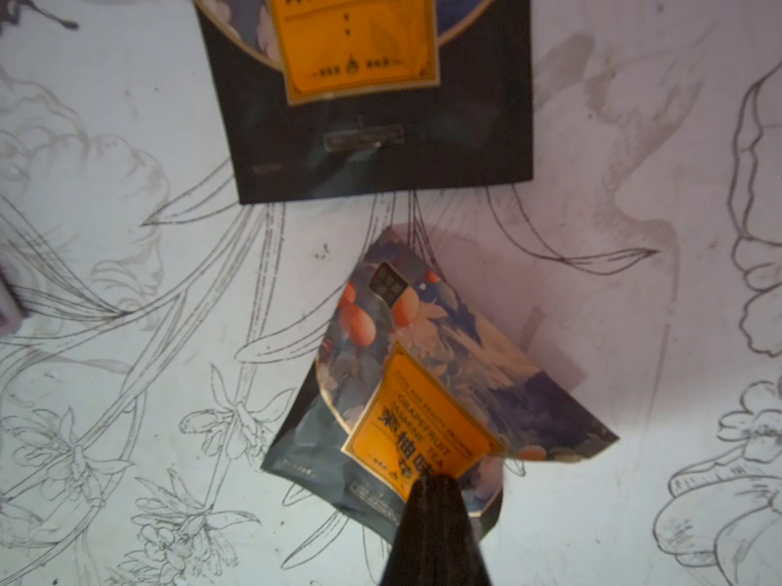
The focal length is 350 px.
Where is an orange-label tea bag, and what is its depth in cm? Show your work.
Pixel: (354, 46)
Edges: (282, 52), (436, 43)
Size in the image = √((436 - 282)² + (52 - 43)²) = 154 px
True size ≈ 3.6 cm
Distance = focal length · true size / size in the image = 350 · 3.6 / 154 = 8.2 cm
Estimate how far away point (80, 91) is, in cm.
9.4
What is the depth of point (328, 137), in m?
0.085
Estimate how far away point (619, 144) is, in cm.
8.1
